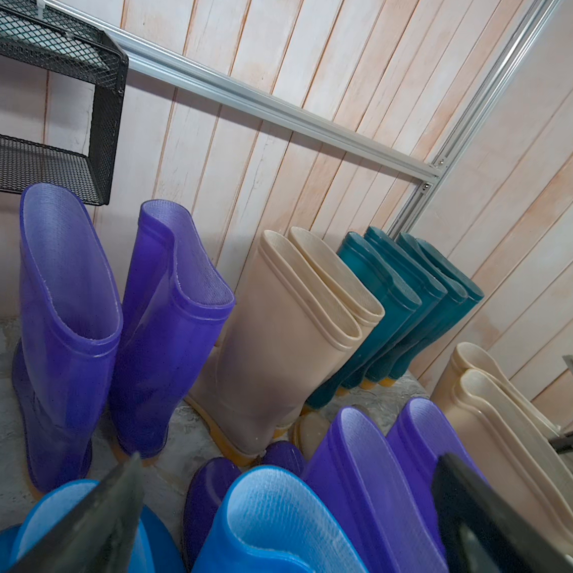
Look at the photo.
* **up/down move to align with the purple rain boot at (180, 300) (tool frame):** Down by 4.6 centimeters.
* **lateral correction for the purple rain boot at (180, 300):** Left.
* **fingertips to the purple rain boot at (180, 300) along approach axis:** 16.4 centimeters.
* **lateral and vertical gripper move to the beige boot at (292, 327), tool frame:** Right by 0.4 centimeters / down by 11.5 centimeters.
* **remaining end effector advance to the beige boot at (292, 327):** 22.9 centimeters.
